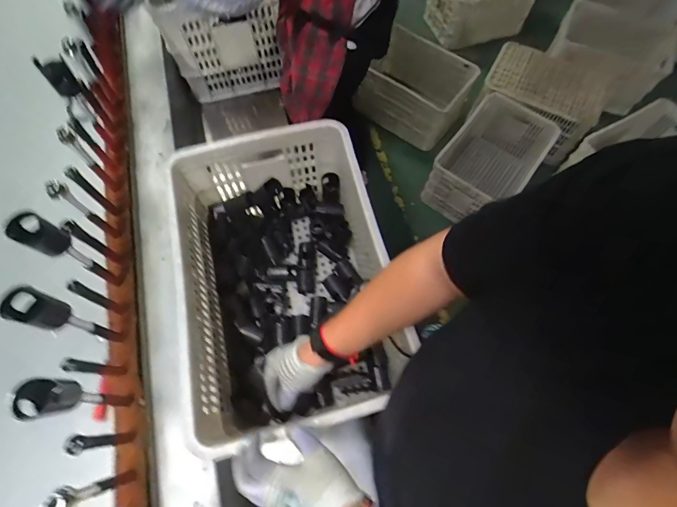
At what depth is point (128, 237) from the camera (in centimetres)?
70.7

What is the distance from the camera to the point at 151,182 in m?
0.79

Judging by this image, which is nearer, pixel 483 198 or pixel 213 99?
pixel 213 99

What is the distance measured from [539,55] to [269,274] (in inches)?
86.35

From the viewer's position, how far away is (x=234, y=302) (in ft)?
2.54

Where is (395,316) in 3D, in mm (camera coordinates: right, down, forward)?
(78, 86, 497)

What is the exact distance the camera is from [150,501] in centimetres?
55.0

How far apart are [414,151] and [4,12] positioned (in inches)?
69.97

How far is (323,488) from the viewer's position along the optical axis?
1.371ft

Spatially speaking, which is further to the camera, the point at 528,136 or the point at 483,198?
the point at 528,136

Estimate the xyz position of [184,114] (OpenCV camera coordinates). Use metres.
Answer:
(-0.456, -0.414, 1.075)

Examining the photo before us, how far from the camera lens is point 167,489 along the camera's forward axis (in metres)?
0.56

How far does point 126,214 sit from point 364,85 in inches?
64.38

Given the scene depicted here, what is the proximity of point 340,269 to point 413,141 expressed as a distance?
4.582 ft

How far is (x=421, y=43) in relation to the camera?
202.6 centimetres

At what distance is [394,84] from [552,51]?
39.31 inches

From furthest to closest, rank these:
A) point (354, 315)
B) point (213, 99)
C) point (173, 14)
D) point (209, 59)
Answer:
point (213, 99) → point (209, 59) → point (173, 14) → point (354, 315)

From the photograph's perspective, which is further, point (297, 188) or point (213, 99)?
point (213, 99)

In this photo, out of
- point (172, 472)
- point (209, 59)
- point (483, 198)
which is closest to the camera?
point (172, 472)

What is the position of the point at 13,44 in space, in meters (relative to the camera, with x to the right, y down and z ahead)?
(-1.203, -0.776, 1.343)

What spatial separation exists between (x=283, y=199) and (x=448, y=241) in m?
0.56

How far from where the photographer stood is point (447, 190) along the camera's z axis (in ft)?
5.44

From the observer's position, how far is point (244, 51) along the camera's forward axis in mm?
1045
